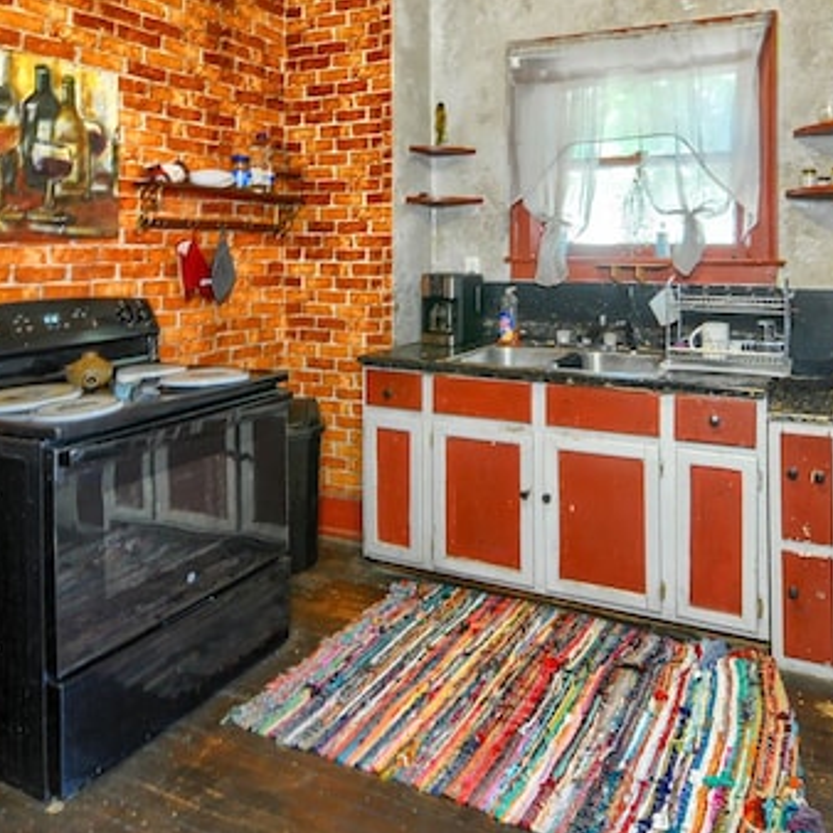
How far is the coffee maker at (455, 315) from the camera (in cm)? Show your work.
Edges: (452, 272), (452, 349)
Real size ≈ 36.3 cm
Size in the image = 349 − 272 = 77 px
Focal length ≈ 760 px
Distance from the camera = focal length × real size / size in the image = 760 × 36.3 / 77 = 358.3 cm
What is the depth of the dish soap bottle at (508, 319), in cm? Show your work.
Edges: (508, 286), (508, 345)
Real size ≈ 28.1 cm
Size in the image = 345 − 286 = 59 px
Distance from the camera = focal length × real size / size in the image = 760 × 28.1 / 59 = 362.0 cm
